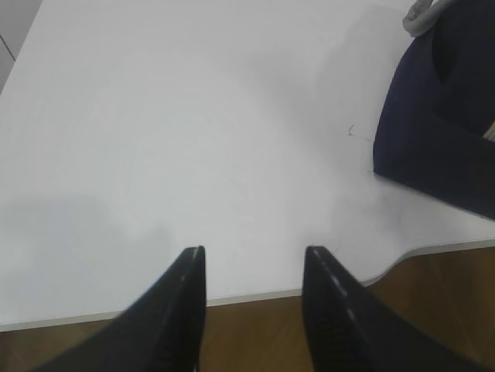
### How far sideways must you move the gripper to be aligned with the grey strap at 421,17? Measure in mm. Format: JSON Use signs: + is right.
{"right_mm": 161}

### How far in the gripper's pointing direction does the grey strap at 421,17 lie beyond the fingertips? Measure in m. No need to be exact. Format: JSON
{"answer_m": 0.29}

